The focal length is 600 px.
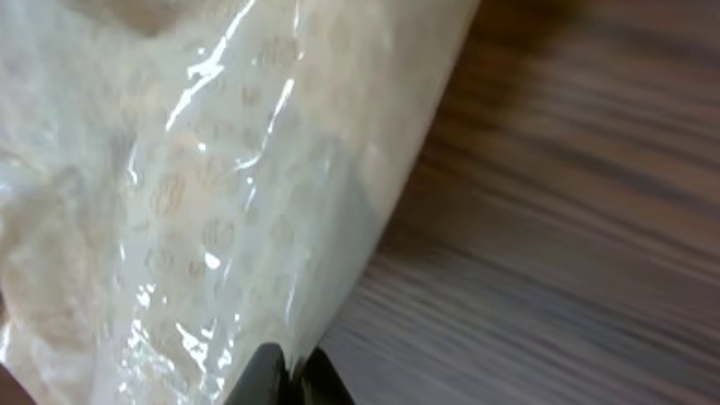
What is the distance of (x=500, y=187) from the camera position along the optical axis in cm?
16.1

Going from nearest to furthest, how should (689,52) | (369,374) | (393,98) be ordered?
(689,52), (393,98), (369,374)

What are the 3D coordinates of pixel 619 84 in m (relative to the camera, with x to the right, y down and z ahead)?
(0.059, -0.027, 0.143)

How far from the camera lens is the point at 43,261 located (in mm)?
233

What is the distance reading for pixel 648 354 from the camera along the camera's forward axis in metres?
0.159

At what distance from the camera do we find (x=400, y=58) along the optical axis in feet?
0.516

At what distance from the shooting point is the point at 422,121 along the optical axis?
0.531 ft

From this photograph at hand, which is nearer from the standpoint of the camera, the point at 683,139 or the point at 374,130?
the point at 683,139

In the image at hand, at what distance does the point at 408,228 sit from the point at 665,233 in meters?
0.062

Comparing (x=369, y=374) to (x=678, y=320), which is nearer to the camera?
(x=678, y=320)

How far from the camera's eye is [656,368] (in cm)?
15.9

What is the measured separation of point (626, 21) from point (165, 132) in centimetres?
13.4

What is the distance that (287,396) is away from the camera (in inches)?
3.22

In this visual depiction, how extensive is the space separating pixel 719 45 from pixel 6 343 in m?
0.282

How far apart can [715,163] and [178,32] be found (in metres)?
0.145

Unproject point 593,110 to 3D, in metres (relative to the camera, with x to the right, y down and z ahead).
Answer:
(0.054, -0.022, 0.147)

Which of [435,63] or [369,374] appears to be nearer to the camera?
[435,63]

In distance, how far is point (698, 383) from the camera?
15.6 centimetres

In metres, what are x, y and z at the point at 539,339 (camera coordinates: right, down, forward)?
(0.047, 0.036, 0.168)

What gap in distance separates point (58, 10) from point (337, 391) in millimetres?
179

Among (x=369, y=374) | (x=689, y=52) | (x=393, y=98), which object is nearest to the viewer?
(x=689, y=52)

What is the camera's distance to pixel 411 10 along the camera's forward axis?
15.3cm

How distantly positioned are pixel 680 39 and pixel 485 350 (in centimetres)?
9.2
